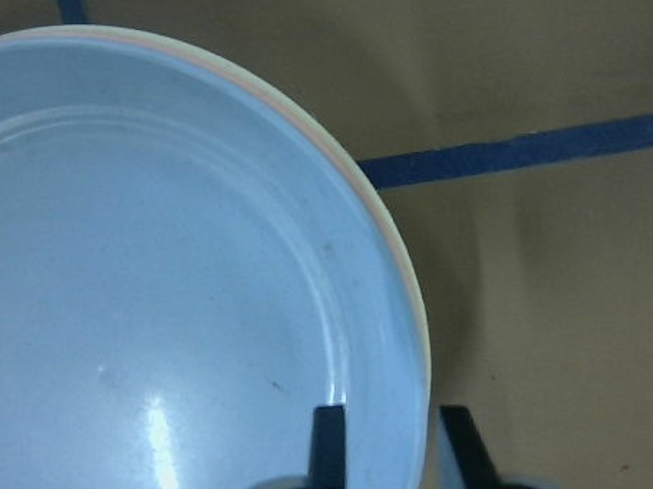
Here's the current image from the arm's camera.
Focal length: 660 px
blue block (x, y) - blue block not visible
the blue plate seen at (x=122, y=323) depth value - 217 millimetres
